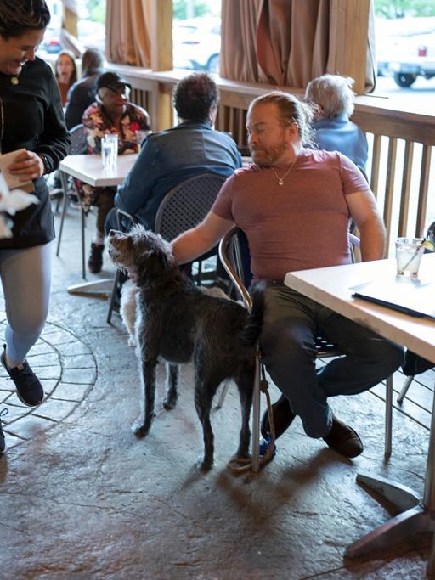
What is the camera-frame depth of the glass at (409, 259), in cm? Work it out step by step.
Opposite edges: (409, 238), (409, 277)
Physical span across the view ~ 12.1 cm
Span in the image = 277 - 238 = 39 px
Focal length ~ 850 px
Distance = focal length * physical span / span in the image = 850 * 12.1 / 39 = 263.7 cm
